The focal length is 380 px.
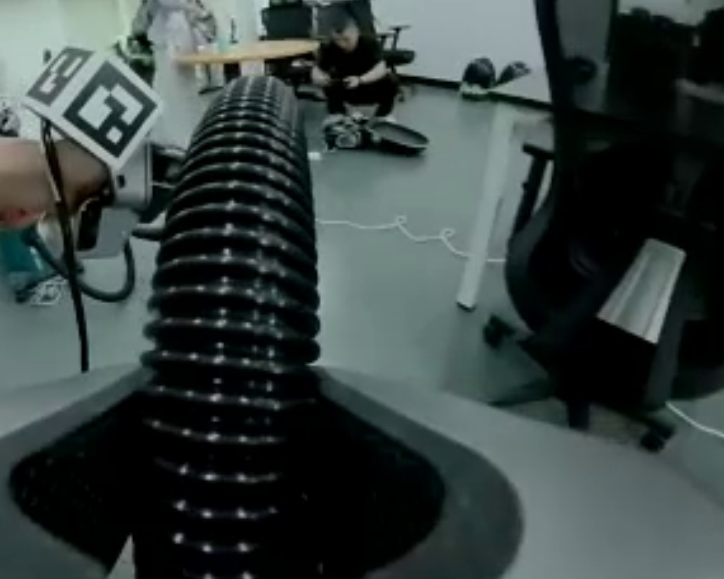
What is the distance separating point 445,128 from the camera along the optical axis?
3101mm

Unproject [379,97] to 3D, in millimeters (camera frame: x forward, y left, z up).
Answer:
(2938, -211, 1524)

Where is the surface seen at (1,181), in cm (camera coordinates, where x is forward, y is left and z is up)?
(20.2, 27.1, 6.9)

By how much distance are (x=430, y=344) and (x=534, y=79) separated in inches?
36.68

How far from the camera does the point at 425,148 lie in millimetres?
2603

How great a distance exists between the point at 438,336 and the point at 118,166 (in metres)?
1.279

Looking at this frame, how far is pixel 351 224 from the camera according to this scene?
1.905 metres

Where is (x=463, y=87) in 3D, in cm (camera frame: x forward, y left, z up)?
(388.6, -119.9, 207.2)

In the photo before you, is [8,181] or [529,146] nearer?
[8,181]

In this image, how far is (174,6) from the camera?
6.113ft

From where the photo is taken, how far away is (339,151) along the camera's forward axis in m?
2.668

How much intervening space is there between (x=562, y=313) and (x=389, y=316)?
2.566 ft

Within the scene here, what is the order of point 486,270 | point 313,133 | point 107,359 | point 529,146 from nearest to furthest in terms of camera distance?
1. point 529,146
2. point 107,359
3. point 486,270
4. point 313,133

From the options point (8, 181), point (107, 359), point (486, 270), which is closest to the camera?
point (8, 181)

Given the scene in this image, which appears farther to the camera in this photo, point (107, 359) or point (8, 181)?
point (107, 359)

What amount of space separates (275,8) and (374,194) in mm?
2581

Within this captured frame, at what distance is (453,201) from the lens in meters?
2.128

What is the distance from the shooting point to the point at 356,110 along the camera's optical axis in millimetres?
2978

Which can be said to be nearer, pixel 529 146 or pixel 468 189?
pixel 529 146

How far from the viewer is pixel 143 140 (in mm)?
233

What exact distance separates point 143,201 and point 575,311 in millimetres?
704

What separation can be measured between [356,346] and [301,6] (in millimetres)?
3505

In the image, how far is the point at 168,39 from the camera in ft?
6.456
